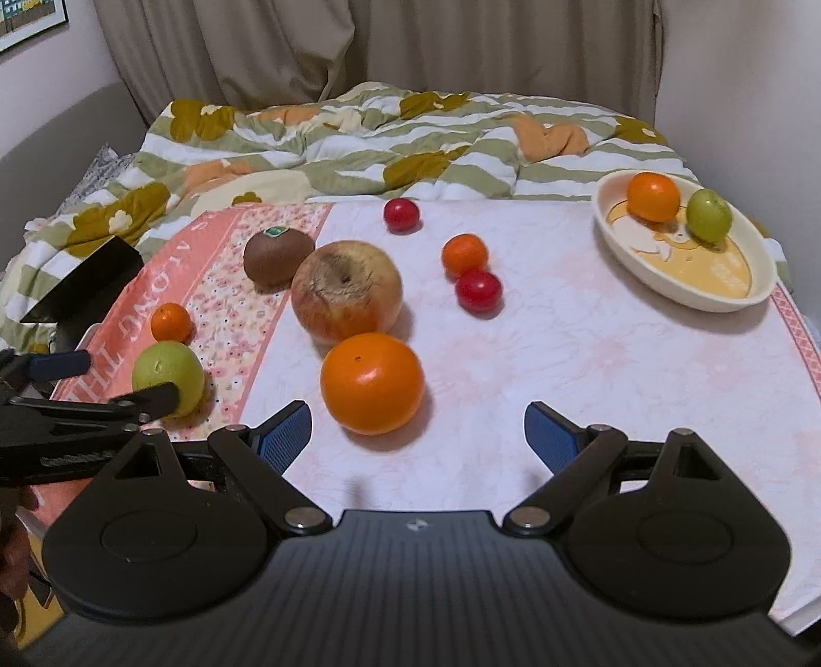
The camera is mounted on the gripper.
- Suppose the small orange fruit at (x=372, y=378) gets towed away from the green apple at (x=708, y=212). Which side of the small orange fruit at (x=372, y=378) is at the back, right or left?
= right
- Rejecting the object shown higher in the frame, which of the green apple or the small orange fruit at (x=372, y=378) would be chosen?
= the small orange fruit
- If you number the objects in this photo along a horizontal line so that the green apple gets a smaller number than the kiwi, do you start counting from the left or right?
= right
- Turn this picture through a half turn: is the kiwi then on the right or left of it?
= right
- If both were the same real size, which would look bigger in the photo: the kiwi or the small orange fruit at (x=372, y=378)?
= the small orange fruit
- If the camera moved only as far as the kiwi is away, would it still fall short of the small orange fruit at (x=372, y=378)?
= no
